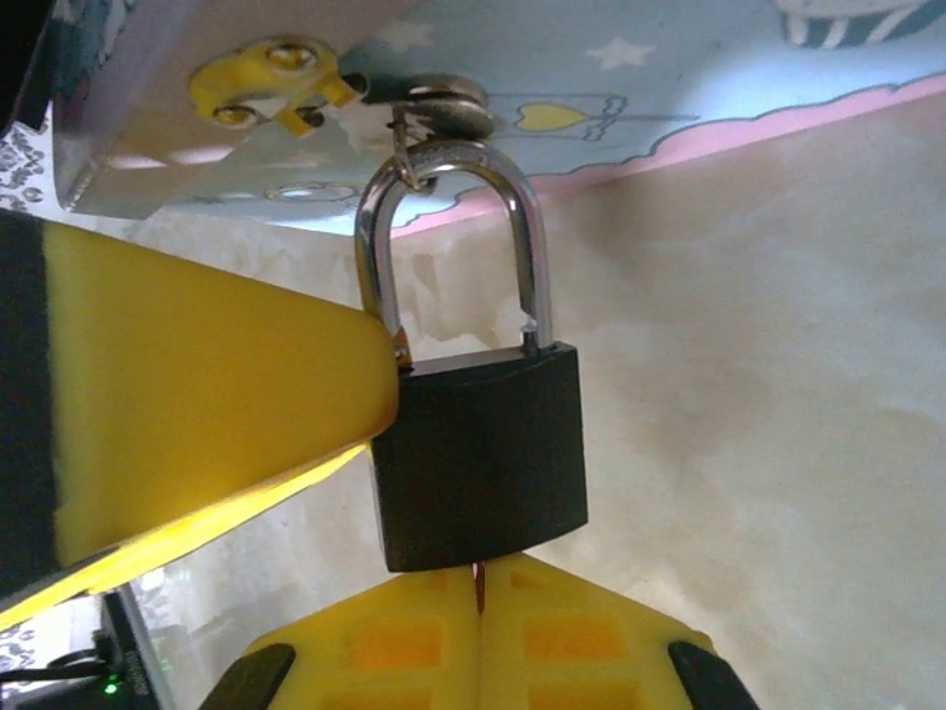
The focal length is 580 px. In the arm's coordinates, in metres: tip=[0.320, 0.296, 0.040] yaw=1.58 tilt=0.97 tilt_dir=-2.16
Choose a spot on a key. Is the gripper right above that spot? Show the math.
Key: at (481, 585)
Going straight down, the gripper lands at: (585, 549)
Offset right in the picture ≈ 0.011 m (measured parallel to the ground, though from here the point appears left of the landing spot)
Offset up in the picture ≈ 0.004 m
Picture right, in the arm's axes = (cos(yaw), sin(yaw)) = (cos(1.58), sin(1.58)) = (-0.009, 1.000)
Picture up, in the arm's axes = (-sin(yaw), cos(yaw)) = (-1.000, -0.009)
Move = offset right × picture right + offset up × picture up = 0.011 × (-0.009, 1.000) + 0.004 × (-1.000, -0.009) = (-0.004, 0.011) m
Goal = tip + move = (0.320, 0.296) + (-0.004, 0.011) = (0.316, 0.307) m
Distance to move = √((-0.004)² + 0.011²) = 0.012 m
Lined up (within 0.02 m)? 0.012 < 0.02, so yes
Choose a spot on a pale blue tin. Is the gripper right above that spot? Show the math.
Pale blue tin: at (636, 89)
Going straight down, the gripper lands at: (585, 549)
Offset right in the picture ≈ 0.033 m
Offset up in the picture ≈ 0.067 m
Picture right, in the arm's axes = (cos(yaw), sin(yaw)) = (cos(1.58), sin(1.58)) = (-0.009, 1.000)
Picture up, in the arm's axes = (-sin(yaw), cos(yaw)) = (-1.000, -0.009)
Move = offset right × picture right + offset up × picture up = 0.033 × (-0.009, 1.000) + 0.067 × (-1.000, -0.009) = (-0.067, 0.032) m
Goal = tip + move = (0.320, 0.296) + (-0.067, 0.032) = (0.253, 0.328) m
Distance to move = √((-0.067)² + 0.032²) = 0.074 m
Lined up (within 0.02 m)? 0.074 ≥ 0.02, so no
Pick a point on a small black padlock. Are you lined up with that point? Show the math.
Small black padlock: at (481, 457)
Going straight down, the gripper lands at: (585, 549)
Offset right in the picture ≈ 0.009 m (measured parallel to the ground, though from here the point appears left of the landing spot)
Offset up in the picture ≈ 0.021 m
Picture right, in the arm's axes = (cos(yaw), sin(yaw)) = (cos(1.58), sin(1.58)) = (-0.009, 1.000)
Picture up, in the arm's axes = (-sin(yaw), cos(yaw)) = (-1.000, -0.009)
Move = offset right × picture right + offset up × picture up = 0.009 × (-0.009, 1.000) + 0.021 × (-1.000, -0.009) = (-0.021, 0.009) m
Goal = tip + move = (0.320, 0.296) + (-0.021, 0.009) = (0.299, 0.305) m
Distance to move = √((-0.021)² + 0.009²) = 0.023 m
Lined up (within 0.02 m)? 0.023 ≥ 0.02, so no
